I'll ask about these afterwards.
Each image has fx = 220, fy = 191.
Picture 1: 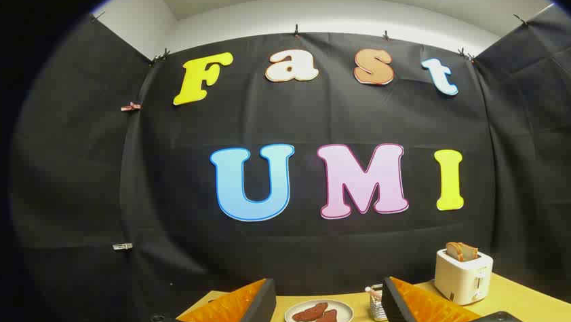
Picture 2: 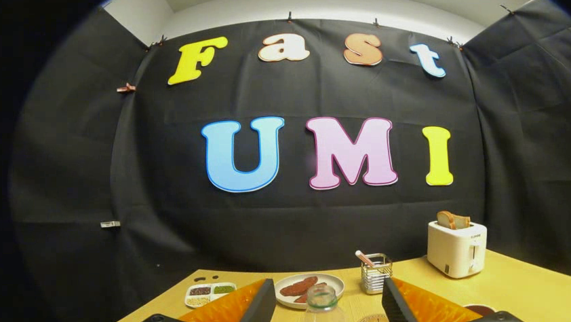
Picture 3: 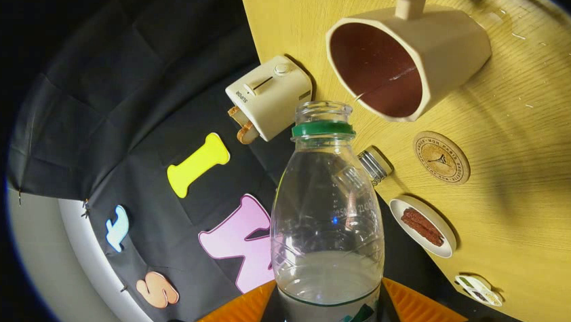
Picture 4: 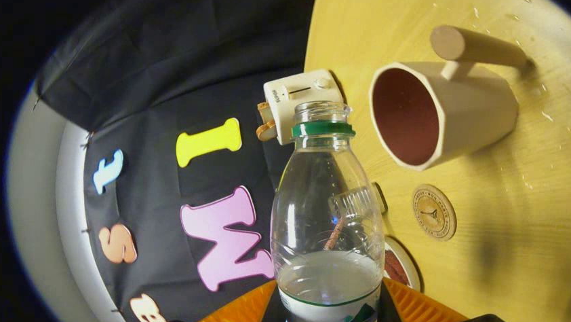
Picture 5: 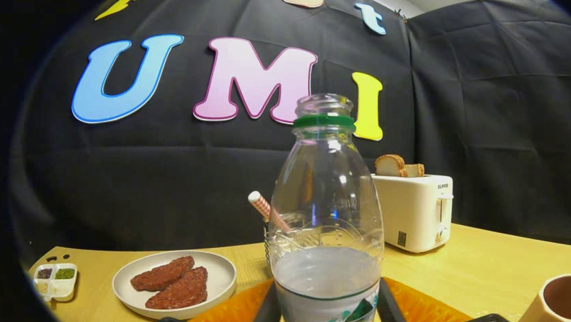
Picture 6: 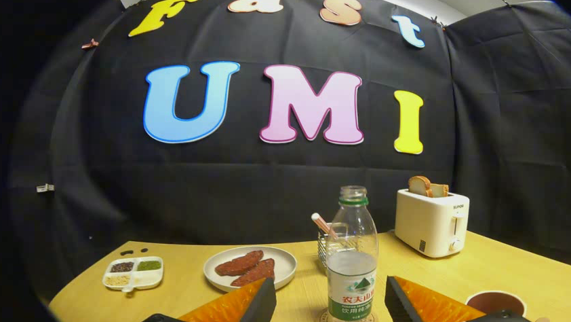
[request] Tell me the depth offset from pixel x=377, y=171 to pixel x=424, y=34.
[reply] Approximately 0.121 meters
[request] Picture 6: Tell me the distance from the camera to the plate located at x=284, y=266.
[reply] Approximately 0.400 meters
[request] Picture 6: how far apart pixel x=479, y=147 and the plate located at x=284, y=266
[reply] Approximately 1.032 meters
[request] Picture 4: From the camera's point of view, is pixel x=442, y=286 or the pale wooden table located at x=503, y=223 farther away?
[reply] Pixel x=442, y=286
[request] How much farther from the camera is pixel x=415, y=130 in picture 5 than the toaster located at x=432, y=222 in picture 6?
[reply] 0.480 meters
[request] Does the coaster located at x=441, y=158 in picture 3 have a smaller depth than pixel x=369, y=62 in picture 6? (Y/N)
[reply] Y
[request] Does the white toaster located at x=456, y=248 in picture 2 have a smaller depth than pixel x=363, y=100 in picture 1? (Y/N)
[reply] Y
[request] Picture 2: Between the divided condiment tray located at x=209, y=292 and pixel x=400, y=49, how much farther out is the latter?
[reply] Approximately 0.405 meters
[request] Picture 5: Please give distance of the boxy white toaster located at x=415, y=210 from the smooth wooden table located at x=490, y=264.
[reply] Approximately 0.186 meters
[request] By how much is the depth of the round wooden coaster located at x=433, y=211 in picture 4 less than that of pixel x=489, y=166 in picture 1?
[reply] 0.492 meters
